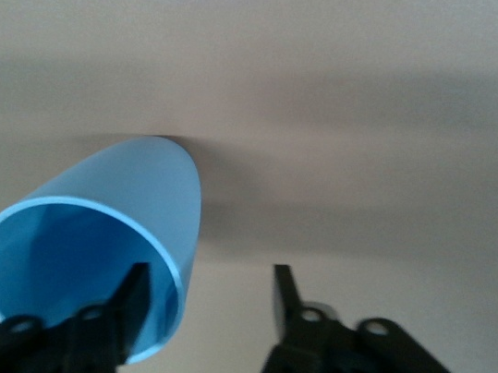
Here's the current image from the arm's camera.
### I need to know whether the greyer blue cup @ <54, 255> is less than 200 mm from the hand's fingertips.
Yes.

